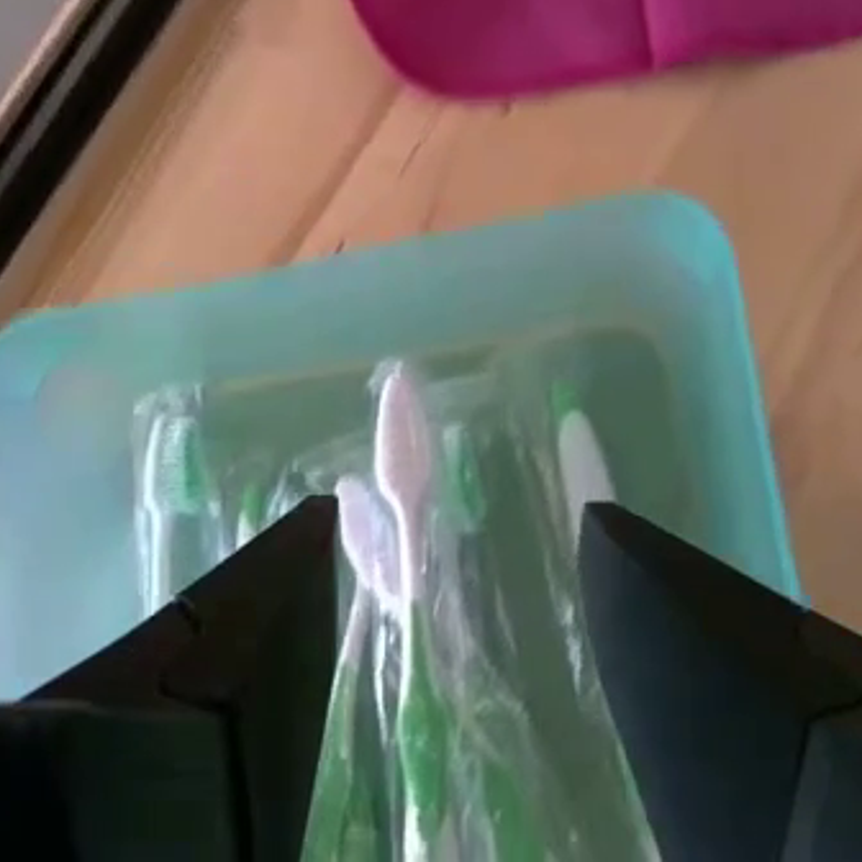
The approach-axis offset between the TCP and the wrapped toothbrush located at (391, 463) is 9cm.
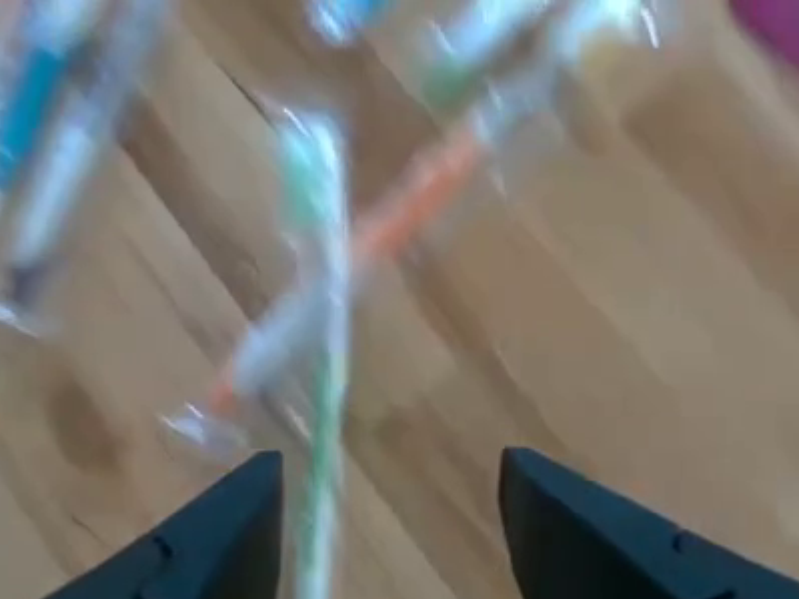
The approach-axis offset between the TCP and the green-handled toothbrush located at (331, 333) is 9cm.
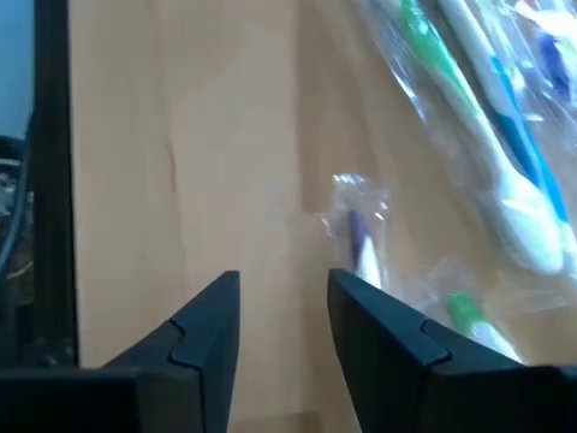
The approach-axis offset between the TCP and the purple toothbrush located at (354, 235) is 3cm.
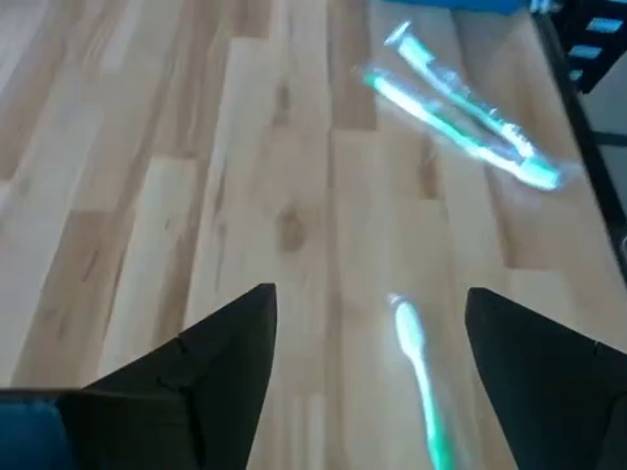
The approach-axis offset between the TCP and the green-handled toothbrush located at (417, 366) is 12cm.
